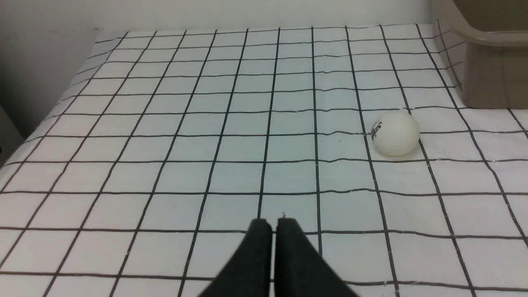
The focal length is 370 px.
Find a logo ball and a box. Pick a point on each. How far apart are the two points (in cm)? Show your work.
Logo ball: at (395, 134), depth: about 31.5 cm
Box: at (491, 70), depth: about 33.6 cm
Difference across the image: about 11.0 cm
Depth difference = 33.6 - 31.5 = 2.1 cm
Distance = sqrt(difference across the image^2 + depth difference^2) = sqrt(11.0^2 + 2.1^2) = 11.2 cm
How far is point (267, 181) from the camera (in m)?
0.32
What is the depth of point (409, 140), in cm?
31.5
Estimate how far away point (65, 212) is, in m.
0.31
